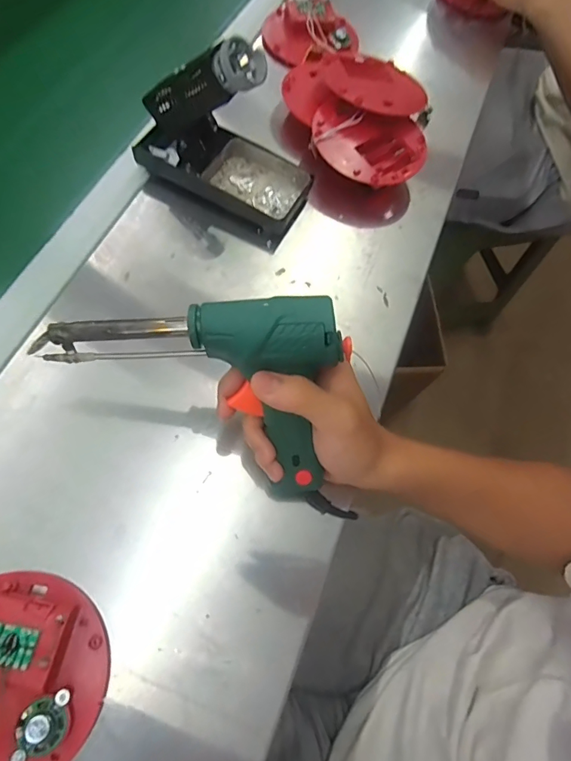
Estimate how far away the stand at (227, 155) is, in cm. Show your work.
Opposite edges: (143, 97), (307, 201)
Actual span ≈ 17.7 cm
Span in pixels = √((307 - 143)² + (201 - 97)²) = 194 px
Focal length ≈ 430 px
Distance from the camera = focal length × actual span / span in pixels = 430 × 17.7 / 194 = 39.2 cm
